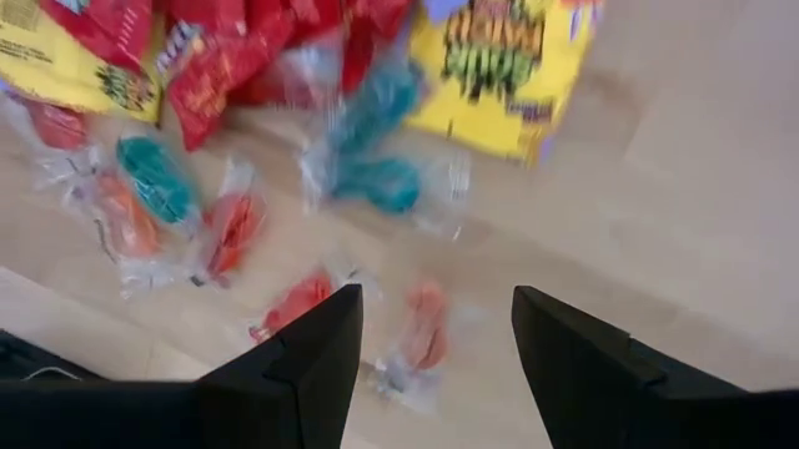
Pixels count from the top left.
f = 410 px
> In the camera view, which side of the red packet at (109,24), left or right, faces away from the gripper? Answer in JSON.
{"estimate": "left"}
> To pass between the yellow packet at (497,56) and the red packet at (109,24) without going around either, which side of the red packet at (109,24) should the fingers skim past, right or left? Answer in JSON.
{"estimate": "right"}
